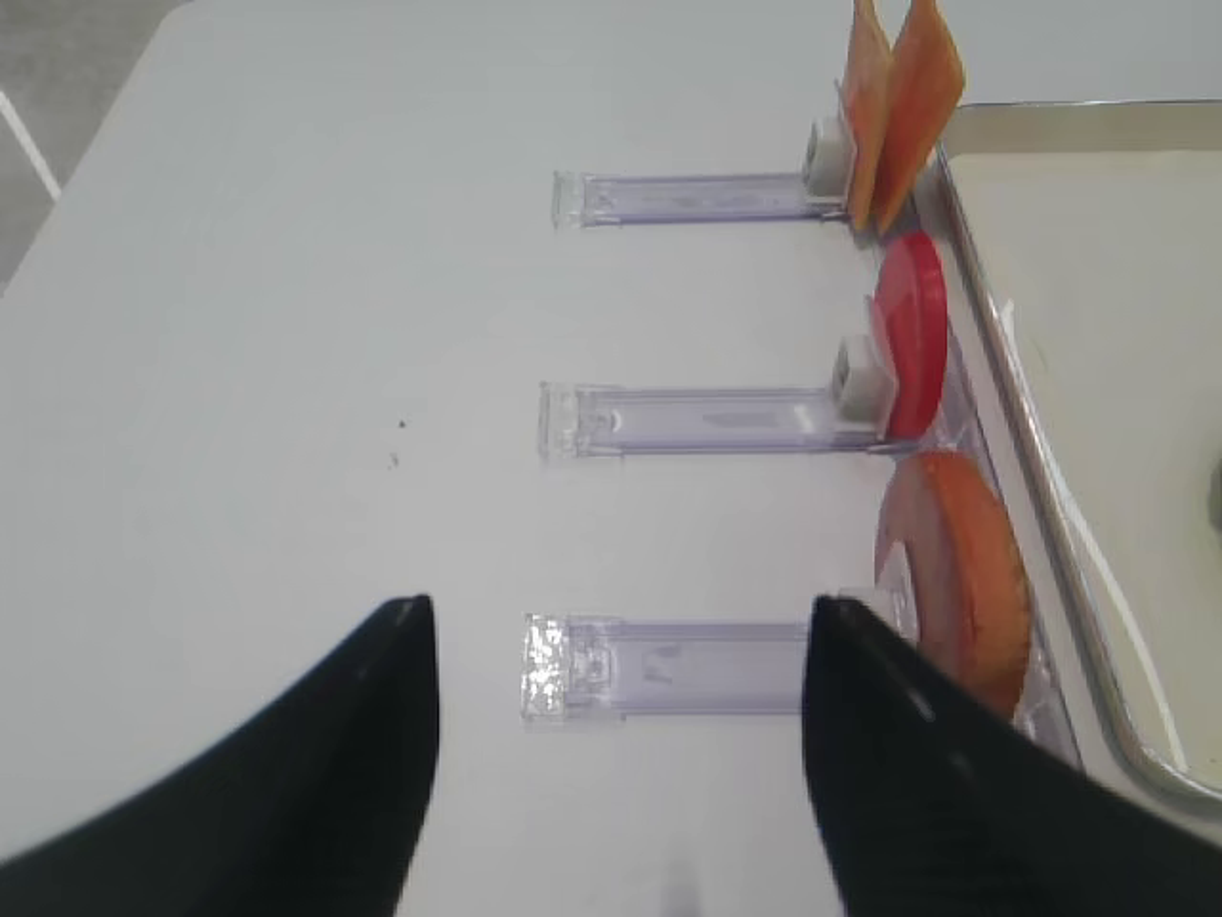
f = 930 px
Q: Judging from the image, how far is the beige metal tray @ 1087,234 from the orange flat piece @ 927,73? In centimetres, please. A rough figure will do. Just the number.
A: 13
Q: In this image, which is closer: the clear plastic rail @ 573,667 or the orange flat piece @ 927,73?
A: clear plastic rail
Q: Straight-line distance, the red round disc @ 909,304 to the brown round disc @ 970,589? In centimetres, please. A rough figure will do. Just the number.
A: 13
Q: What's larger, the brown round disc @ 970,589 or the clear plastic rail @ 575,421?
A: clear plastic rail
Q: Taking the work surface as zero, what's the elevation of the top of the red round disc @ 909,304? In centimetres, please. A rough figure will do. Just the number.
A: 8
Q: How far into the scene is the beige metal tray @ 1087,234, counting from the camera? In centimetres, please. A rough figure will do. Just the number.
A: 47
